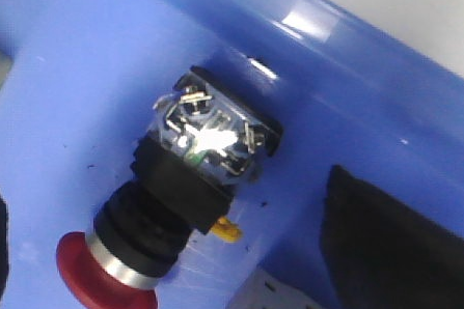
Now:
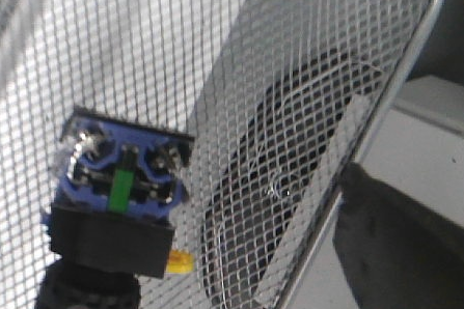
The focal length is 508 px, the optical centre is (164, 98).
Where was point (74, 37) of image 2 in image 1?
out of view
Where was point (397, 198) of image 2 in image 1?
on the gripper
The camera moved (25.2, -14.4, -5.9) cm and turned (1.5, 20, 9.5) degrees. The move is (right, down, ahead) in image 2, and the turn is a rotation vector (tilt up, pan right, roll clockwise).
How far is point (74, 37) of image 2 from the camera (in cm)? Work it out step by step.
In image 1: out of view, so can't triangulate
Depth by eye ~ 24.9 cm
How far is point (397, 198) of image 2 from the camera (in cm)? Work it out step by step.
In image 1: it moves with the camera, so can't triangulate
Depth by eye ~ 8.3 cm
